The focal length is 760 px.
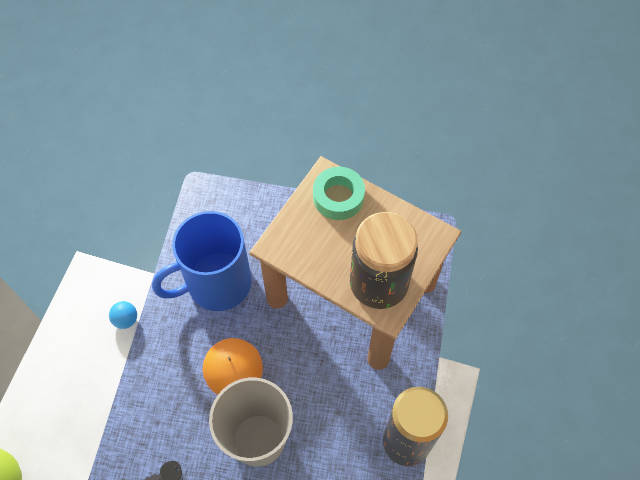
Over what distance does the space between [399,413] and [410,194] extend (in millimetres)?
1123

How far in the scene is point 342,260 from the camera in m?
0.787

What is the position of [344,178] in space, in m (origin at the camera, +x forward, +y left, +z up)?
(0.813, -0.026, 0.066)

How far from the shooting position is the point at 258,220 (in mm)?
961

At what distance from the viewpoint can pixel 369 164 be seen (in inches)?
72.27

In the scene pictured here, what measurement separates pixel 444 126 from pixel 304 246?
1.174 m

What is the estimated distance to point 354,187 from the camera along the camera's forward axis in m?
0.804

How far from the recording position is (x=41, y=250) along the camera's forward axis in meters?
1.734

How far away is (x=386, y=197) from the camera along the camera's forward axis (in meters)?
0.820

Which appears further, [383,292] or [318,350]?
[318,350]

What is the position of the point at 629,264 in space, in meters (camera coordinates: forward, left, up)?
(1.716, -0.700, -0.055)

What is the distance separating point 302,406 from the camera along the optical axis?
855 millimetres

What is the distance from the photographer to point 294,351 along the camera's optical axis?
88.4 centimetres

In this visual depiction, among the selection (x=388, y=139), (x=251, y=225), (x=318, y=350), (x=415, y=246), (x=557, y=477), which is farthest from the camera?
(x=388, y=139)

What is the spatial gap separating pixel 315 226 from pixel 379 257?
0.479 feet

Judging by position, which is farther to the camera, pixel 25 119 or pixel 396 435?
pixel 25 119

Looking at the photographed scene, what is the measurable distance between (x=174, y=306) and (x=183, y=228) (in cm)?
11.6

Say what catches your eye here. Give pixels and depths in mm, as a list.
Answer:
- mug (209, 252): 929 mm
- cup (251, 421): 844 mm
